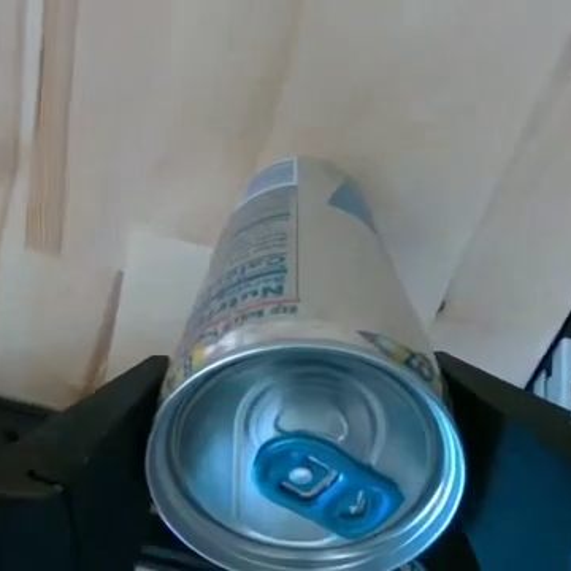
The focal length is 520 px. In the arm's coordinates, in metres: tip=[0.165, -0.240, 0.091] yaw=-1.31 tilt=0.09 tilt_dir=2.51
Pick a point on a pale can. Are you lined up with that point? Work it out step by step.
Pale can: at (298, 397)
Spot straight below the gripper: (298, 379)
Error right in the picture ≈ -0.001 m
Error up in the picture ≈ 0.014 m (measured parallel to the ground, though from here the point appears below the landing spot)
Picture right, in the arm's axes = (cos(yaw), sin(yaw)) = (cos(-1.31), sin(-1.31)) = (0.258, -0.966)
Picture up, in the arm's axes = (-sin(yaw), cos(yaw)) = (0.966, 0.258)
Move = error right × picture right + error up × picture up = -0.001 × (0.258, -0.966) + 0.014 × (0.966, 0.258) = (0.013, 0.005) m
Target = tip + move = (0.165, -0.240) + (0.013, 0.005) = (0.178, -0.235) m
Length of the move = √(0.013² + 0.005²) = 0.014 m
Lined up (within 0.02 m)? 0.014 < 0.02, so yes
